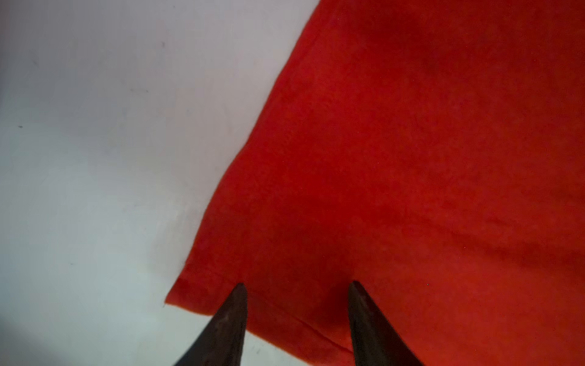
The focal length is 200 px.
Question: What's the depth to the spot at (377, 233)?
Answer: 95 mm

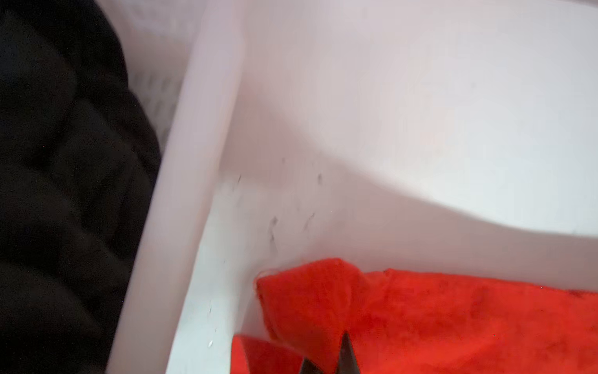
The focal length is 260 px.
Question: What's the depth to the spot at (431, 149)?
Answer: 188 mm

